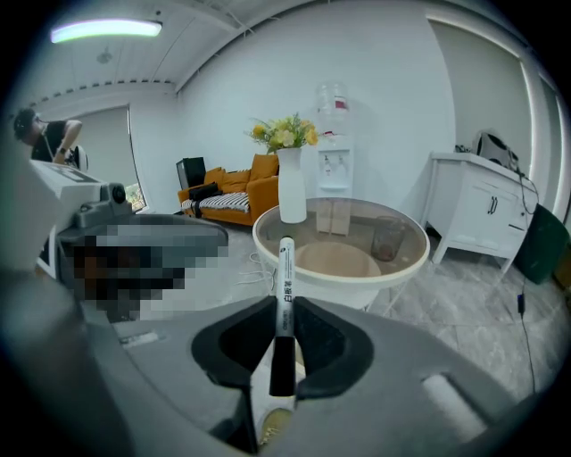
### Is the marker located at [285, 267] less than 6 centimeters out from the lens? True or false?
False

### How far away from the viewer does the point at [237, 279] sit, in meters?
0.832 meters

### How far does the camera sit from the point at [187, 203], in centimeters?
169.1 centimeters

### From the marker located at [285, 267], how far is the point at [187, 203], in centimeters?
217.7 centimeters

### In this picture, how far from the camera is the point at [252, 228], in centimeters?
153.8 centimeters

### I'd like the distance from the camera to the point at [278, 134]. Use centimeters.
32.8 centimeters

